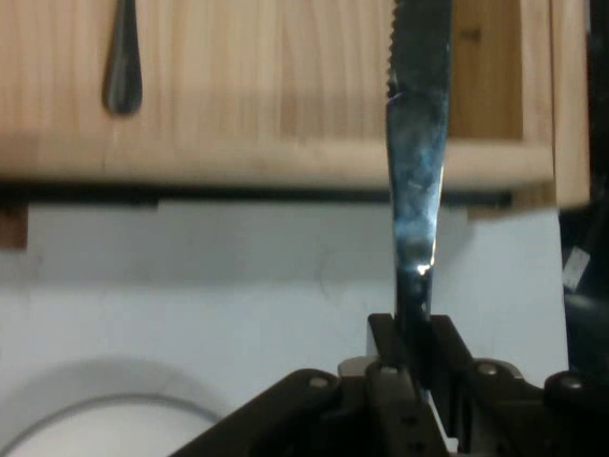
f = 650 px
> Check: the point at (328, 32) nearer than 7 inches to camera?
No.
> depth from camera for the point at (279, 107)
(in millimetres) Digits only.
386
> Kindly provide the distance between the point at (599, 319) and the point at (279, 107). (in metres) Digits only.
0.507
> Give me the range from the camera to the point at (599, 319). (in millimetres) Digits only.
721
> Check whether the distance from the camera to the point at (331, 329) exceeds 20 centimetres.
Yes.
